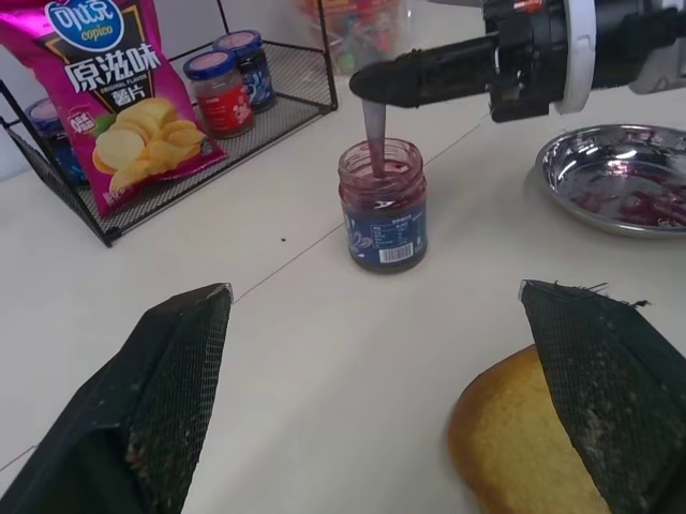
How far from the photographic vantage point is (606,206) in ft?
1.041

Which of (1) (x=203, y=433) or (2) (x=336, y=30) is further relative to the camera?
(2) (x=336, y=30)

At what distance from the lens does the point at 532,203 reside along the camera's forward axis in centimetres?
34.2

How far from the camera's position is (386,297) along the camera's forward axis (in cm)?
29.5

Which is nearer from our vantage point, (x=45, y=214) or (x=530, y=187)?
(x=530, y=187)

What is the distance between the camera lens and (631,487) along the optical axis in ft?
0.215

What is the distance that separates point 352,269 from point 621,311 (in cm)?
25.0

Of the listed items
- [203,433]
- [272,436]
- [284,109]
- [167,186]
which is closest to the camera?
[203,433]

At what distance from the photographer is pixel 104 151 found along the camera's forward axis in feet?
1.218

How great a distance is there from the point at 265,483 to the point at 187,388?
17.0cm

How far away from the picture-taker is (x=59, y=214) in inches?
17.25

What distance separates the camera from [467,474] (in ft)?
0.617

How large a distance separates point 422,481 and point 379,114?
20.7 centimetres

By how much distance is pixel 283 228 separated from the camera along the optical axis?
0.368m

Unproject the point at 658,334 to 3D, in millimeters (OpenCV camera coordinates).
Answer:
(49, 12, 66)

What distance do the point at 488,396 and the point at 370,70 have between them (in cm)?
19.0

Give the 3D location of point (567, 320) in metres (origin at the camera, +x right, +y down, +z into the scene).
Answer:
(0.043, 0.012, 0.081)

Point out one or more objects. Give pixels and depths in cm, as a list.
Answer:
- shallow metal dish (621, 177): 33.7 cm
- spoon (372, 134): 27.2 cm
